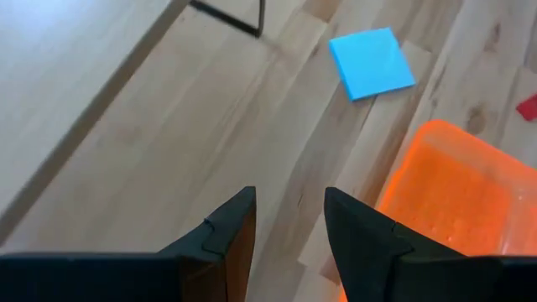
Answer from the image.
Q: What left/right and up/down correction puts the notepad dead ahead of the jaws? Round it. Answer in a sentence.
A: The horizontal and vertical correction to target the notepad is 0.10 metres right and 0.05 metres up.
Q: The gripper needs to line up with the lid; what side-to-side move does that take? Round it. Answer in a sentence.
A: The arm's lateral step to align the jaws with the lid is 0.17 metres right.
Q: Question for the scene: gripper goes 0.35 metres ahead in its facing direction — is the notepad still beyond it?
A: No.
